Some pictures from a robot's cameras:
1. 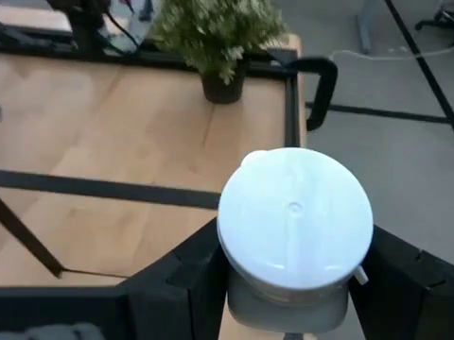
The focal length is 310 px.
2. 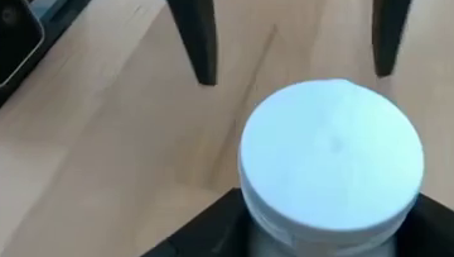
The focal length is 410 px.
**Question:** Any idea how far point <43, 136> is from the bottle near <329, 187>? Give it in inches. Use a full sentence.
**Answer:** A string stretched from point <43, 136> to the bottle near <329, 187> would measure 6.3 inches.

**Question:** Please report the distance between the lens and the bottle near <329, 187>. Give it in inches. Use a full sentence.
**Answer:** The bottle near <329, 187> is at a depth of 3.0 inches.

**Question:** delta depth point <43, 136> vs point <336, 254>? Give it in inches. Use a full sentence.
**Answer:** Relative to point <336, 254>, point <43, 136> is further back by 4.7 inches.

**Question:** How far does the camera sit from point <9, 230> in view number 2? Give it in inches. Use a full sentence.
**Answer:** The z-distance from the camera to point <9, 230> in view number 2 is 6.7 inches.

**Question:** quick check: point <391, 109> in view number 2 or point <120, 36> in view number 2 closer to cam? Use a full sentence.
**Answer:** Weighing point <391, 109> in view number 2 against point <120, 36> in view number 2 for camera distance, the nearer is point <391, 109> in view number 2.

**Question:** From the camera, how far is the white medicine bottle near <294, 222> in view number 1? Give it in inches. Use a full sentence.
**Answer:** Measured from the camera, the white medicine bottle near <294, 222> in view number 1 is 3.0 inches away.

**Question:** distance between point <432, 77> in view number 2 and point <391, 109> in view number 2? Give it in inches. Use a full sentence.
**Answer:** As the crow flies, point <432, 77> in view number 2 to point <391, 109> in view number 2 is 5.7 inches.

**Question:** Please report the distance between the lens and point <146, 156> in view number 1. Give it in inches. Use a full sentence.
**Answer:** The camera's distance to point <146, 156> in view number 1 comes out to 16.9 inches.

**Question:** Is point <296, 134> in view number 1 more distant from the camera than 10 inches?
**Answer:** Yes

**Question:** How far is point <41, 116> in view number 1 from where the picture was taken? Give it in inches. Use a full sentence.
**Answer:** Relative to the camera, point <41, 116> in view number 1 sits at a depth of 19.0 inches.

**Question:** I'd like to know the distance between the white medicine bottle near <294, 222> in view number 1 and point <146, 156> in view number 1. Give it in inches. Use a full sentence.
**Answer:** A straight line from the white medicine bottle near <294, 222> in view number 1 to point <146, 156> in view number 1 would be 14.9 inches long.

